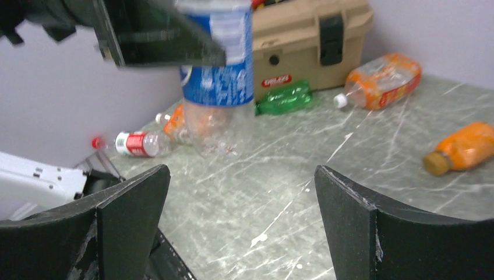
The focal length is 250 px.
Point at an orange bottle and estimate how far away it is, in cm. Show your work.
Location: (465, 149)
Endpoints: (452, 134), (470, 167)
Size in pixels = sqrt((470 - 452)^2 + (167 - 134)^2) = 38 px
True size: about 6.1 cm
Depth = focal length * true size / size in pixels = 250 * 6.1 / 38 = 40.1 cm
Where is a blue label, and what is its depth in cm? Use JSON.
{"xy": [215, 86], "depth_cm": 20.1}
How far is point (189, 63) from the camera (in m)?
0.191
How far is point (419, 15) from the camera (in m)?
0.575
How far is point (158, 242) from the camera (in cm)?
49.4
